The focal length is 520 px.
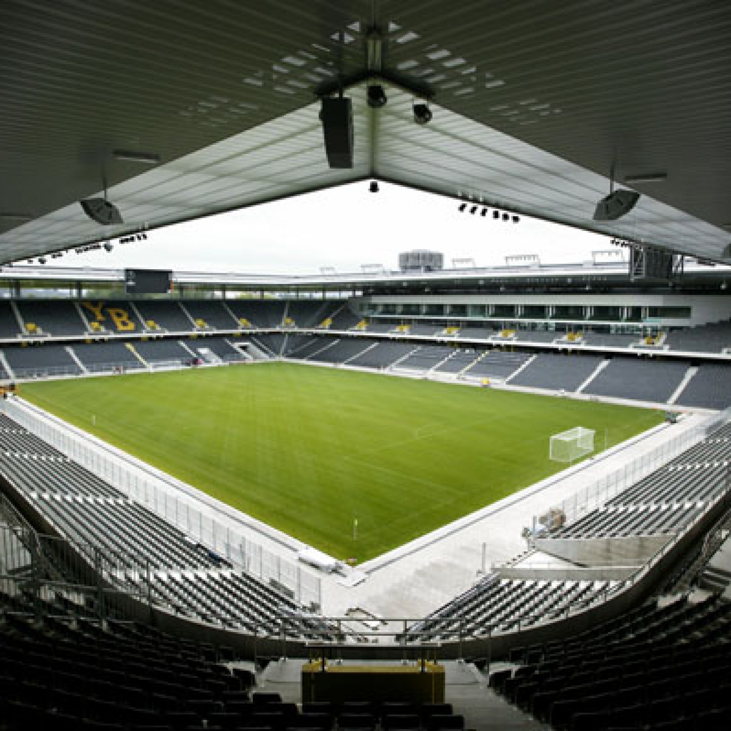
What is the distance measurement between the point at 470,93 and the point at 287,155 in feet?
19.3

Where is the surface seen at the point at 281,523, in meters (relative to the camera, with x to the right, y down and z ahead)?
(-2.62, 4.94, 16.27)

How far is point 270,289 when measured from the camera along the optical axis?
66.4 metres

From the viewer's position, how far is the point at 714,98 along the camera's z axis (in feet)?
18.5

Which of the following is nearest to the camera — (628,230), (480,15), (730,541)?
(480,15)

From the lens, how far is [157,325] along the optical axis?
55.9 metres

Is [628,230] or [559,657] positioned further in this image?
[628,230]

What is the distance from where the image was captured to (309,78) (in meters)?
5.66

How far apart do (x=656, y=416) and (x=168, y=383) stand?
34281 mm

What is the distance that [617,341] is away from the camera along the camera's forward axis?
41.9 meters

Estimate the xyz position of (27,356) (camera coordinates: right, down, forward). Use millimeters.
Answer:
(-28713, -760, 44250)

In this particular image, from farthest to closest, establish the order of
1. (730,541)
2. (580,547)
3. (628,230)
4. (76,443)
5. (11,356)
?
(11,356) → (76,443) → (628,230) → (580,547) → (730,541)

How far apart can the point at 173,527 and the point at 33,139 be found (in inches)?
437

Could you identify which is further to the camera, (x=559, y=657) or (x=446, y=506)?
(x=446, y=506)

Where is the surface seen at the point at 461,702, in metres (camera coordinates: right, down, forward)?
(1.09, 3.86, 5.96)

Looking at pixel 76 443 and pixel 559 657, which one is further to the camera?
pixel 76 443

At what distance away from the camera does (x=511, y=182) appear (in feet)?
41.4

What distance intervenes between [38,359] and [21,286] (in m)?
10.5

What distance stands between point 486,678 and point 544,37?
763 cm

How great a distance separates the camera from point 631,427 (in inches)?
1101

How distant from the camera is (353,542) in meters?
15.2

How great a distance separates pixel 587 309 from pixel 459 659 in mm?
42426

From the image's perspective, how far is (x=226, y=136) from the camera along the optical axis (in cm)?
753
